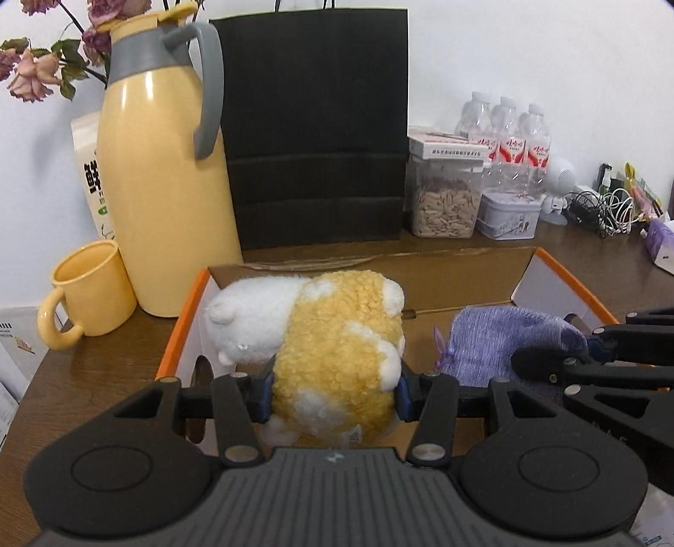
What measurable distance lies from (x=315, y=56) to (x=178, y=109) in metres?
0.194

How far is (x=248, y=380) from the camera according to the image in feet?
0.336

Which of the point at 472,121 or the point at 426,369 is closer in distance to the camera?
the point at 426,369

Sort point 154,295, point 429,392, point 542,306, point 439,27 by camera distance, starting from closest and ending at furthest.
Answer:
point 429,392
point 542,306
point 154,295
point 439,27

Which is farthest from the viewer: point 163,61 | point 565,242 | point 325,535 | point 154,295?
point 565,242

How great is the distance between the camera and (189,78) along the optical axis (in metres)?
0.232

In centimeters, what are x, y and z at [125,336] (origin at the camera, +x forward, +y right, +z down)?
(28.6, -22.9, 6.7)

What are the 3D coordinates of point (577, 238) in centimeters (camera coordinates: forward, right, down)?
(48.1, 46.0, -7.1)

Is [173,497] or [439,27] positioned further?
[439,27]

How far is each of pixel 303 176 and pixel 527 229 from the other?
0.367 metres

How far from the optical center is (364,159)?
40.0cm

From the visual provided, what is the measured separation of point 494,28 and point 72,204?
86.5 cm

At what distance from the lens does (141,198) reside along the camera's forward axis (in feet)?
0.807

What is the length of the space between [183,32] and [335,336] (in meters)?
0.272

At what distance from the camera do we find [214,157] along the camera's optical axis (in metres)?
0.275

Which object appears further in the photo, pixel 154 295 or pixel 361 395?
pixel 154 295

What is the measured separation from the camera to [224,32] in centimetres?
29.8

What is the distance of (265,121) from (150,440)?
39.0cm

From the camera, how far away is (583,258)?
415mm

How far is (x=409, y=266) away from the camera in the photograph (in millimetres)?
285

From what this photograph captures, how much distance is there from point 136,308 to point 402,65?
0.439 meters

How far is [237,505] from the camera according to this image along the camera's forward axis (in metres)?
0.042

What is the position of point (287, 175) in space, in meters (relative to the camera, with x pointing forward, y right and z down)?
(0.402, -0.065, -0.129)
